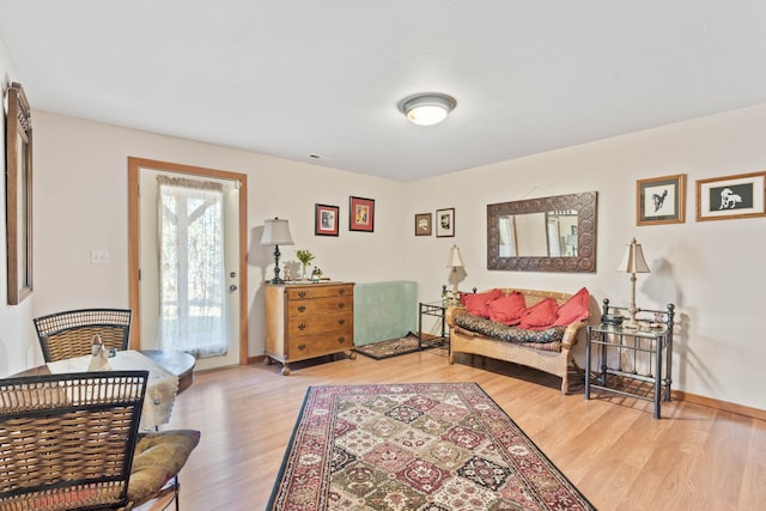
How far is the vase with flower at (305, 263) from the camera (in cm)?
438.3
